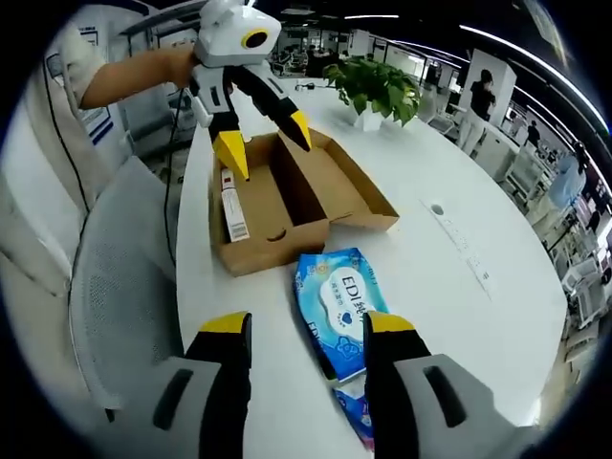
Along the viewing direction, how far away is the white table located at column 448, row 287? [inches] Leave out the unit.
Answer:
12.0
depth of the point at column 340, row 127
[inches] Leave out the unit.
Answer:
27.2
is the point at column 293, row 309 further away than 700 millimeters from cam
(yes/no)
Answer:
No.
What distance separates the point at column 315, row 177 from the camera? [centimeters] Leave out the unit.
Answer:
39.6
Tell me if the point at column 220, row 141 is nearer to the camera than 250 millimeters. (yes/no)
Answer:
Yes.
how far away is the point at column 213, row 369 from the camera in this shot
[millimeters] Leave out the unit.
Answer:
52
